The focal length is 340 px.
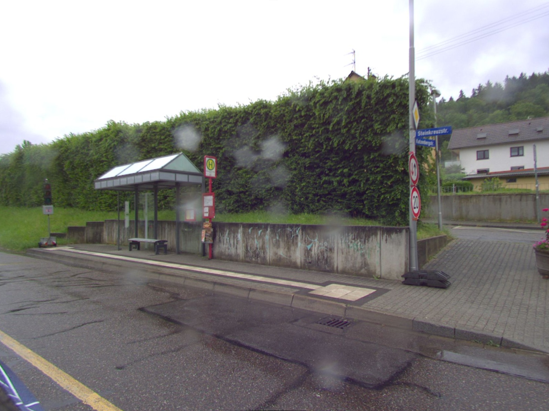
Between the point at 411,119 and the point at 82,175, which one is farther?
the point at 82,175

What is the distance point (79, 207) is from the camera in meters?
20.2

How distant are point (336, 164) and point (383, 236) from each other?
3452mm

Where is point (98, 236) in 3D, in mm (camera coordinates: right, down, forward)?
(-8153, 1404, 15875)

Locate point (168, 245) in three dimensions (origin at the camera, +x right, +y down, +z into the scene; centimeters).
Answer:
(-386, 143, 1246)

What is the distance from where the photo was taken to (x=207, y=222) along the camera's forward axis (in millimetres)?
11163

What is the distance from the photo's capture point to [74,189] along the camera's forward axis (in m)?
21.1

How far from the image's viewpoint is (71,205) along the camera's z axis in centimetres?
2138

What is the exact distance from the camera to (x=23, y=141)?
1001 inches

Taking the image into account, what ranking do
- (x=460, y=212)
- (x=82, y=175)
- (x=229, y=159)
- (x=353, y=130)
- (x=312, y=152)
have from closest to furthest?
(x=353, y=130), (x=312, y=152), (x=229, y=159), (x=460, y=212), (x=82, y=175)

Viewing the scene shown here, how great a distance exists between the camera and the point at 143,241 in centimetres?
1206

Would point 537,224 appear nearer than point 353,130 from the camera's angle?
No

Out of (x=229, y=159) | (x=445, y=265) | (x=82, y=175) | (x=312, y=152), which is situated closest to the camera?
(x=445, y=265)

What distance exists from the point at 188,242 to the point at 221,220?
4.43 ft

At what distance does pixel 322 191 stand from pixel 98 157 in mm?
13102

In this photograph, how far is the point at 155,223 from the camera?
12580 millimetres

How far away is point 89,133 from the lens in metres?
18.4

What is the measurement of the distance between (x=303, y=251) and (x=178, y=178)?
4458mm

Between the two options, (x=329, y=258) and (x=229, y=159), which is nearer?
(x=329, y=258)

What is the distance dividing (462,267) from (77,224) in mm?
16983

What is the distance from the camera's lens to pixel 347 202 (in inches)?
395

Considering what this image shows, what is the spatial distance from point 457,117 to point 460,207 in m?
10.9

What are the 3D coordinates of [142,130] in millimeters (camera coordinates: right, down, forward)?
(-6160, -3427, 16054)
